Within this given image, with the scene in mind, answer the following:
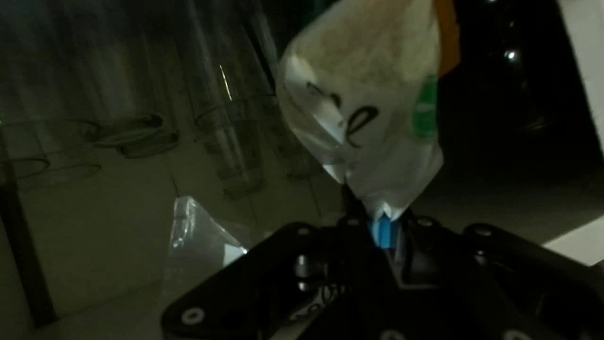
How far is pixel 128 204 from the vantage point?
38.7 cm

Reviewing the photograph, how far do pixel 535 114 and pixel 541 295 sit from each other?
20.9cm

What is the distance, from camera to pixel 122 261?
38.7 cm

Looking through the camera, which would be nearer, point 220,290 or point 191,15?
point 220,290

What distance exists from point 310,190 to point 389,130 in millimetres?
310

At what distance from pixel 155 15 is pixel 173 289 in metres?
0.29

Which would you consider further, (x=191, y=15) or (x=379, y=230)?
(x=191, y=15)

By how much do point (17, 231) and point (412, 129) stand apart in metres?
0.42

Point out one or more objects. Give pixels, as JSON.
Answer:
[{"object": "clear plastic bag", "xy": [363, 98]}]

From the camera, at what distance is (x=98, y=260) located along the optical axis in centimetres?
38.1

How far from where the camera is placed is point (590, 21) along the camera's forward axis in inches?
7.19

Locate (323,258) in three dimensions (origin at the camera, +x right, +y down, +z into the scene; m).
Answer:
(0.007, 0.031, 0.121)

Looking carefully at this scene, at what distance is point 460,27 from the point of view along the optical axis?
0.27 m

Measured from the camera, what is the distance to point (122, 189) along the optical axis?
1.263ft

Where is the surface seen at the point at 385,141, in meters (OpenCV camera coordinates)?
(0.029, -0.011, 0.124)

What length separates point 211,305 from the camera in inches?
3.40

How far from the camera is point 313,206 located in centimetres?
43.1
